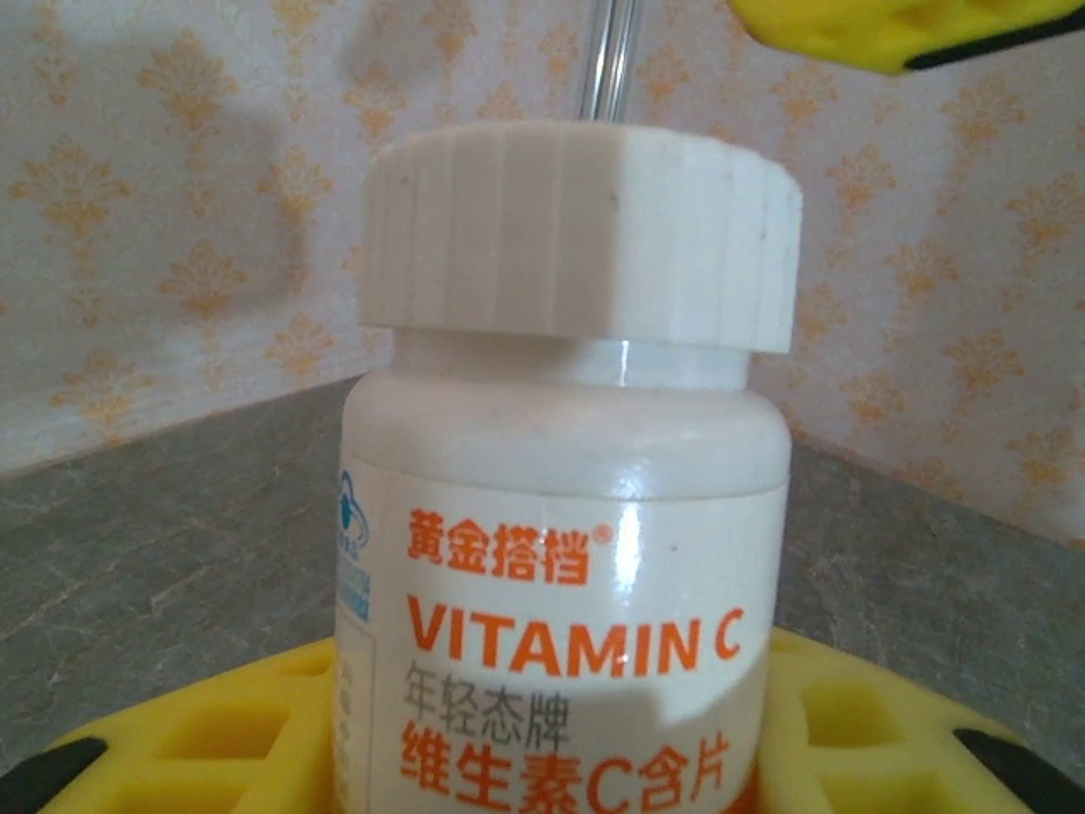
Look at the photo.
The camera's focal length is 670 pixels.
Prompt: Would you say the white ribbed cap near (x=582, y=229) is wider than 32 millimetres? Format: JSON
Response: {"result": false}

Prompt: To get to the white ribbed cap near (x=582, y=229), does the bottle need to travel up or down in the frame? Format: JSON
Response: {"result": "up"}

